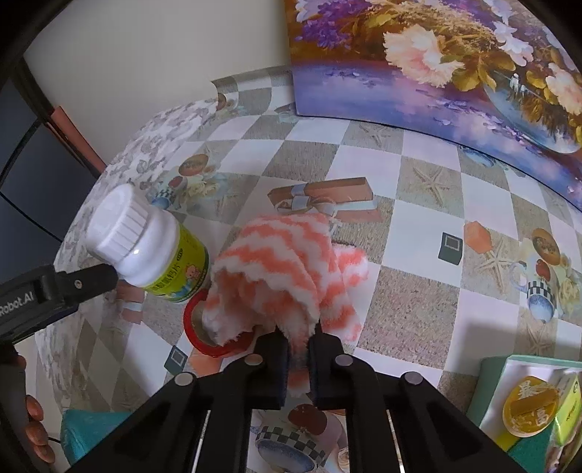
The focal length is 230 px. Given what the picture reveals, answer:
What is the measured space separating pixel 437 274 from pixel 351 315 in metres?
0.076

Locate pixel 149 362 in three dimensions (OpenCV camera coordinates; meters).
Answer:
(-0.134, 0.114, 0.157)

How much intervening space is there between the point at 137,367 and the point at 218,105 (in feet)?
1.393

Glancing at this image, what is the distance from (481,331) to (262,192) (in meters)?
0.228

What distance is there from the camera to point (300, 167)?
0.224m

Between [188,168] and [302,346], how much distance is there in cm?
27.6

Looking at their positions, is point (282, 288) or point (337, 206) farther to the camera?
point (337, 206)

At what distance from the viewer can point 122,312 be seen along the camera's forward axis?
7.51 inches

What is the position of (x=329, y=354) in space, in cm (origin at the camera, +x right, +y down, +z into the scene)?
(1.6, 4.7, 8.1)

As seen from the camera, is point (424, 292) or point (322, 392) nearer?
point (322, 392)

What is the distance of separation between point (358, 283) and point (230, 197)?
0.153m

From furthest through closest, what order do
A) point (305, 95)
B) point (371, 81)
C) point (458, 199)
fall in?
point (305, 95)
point (371, 81)
point (458, 199)

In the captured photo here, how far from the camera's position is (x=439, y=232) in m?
0.156

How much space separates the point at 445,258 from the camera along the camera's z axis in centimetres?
14.5

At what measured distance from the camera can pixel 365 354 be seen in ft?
0.423

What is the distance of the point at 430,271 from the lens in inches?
5.68

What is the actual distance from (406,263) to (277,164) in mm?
163

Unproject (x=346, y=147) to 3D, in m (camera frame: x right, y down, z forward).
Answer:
(0.059, -0.097, 0.226)

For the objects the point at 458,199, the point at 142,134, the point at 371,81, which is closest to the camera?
the point at 458,199

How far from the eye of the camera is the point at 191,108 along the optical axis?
0.414 metres

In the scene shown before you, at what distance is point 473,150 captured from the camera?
19.1cm

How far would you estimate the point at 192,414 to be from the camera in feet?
0.167

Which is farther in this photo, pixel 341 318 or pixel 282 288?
pixel 341 318
